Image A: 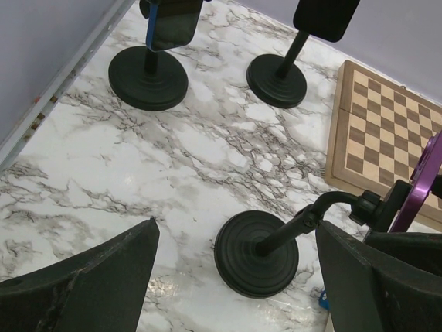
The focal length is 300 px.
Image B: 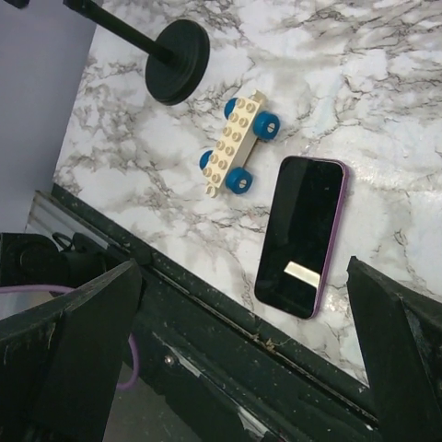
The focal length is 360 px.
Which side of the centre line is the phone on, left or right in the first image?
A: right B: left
A
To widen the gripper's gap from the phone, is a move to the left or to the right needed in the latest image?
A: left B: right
A
